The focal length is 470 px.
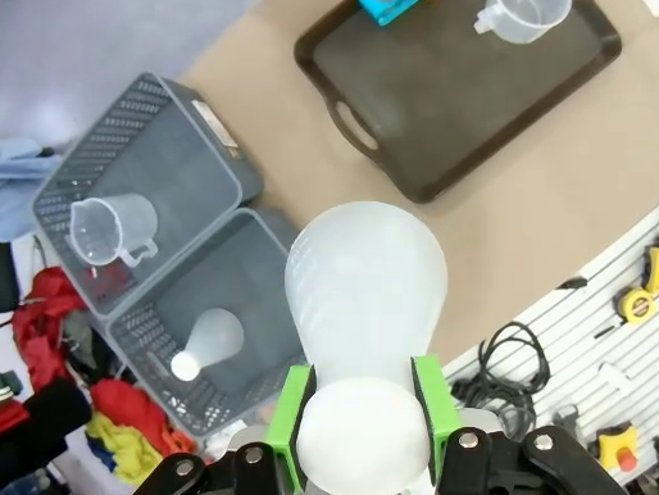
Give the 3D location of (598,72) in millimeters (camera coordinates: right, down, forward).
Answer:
(364, -239, 528)

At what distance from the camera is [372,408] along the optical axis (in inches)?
4.56

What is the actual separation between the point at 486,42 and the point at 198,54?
4.184 ft

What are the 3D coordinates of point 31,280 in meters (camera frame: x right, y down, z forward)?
(-1.410, 0.147, 1.888)

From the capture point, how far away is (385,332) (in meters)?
0.152

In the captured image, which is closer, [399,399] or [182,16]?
[399,399]

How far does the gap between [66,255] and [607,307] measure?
923 millimetres

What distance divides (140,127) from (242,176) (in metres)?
0.227

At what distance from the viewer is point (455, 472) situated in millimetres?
91

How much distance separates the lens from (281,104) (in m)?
0.646

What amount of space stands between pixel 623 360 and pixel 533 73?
0.573 m

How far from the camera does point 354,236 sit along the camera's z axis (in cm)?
20.0

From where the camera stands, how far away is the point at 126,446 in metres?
1.614

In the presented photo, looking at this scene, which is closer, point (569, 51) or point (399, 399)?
point (399, 399)

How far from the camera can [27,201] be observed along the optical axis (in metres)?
1.429

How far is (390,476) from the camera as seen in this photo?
0.378 feet

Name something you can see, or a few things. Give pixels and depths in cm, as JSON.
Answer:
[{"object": "conical flask", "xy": [364, 290], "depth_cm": 17.1}]

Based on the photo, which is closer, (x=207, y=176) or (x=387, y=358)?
(x=387, y=358)
